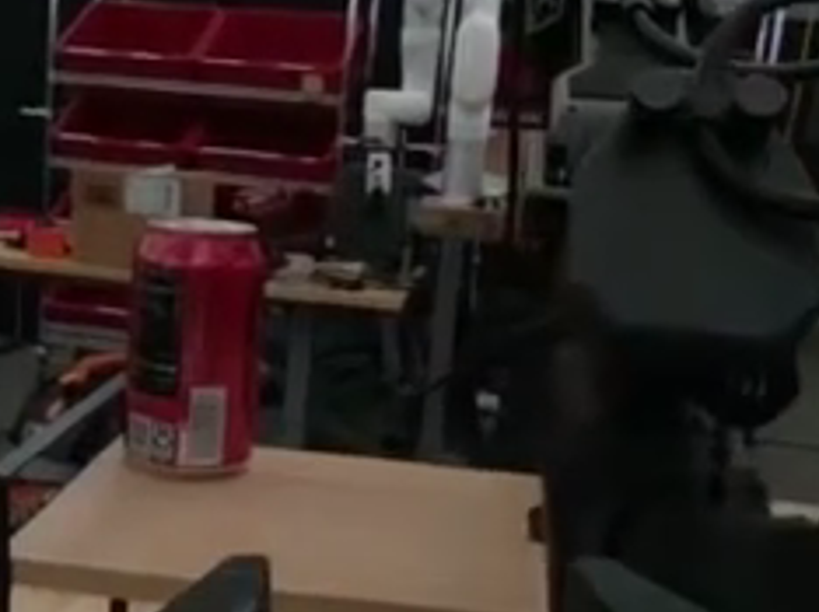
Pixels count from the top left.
<question>How long is it, the red can located at x=201, y=264? Report lengths in cm. Just the number.</question>
<answer>12.2</answer>
<question>Width of the red can located at x=201, y=264 greater than 4 centimetres?</question>
<answer>yes</answer>
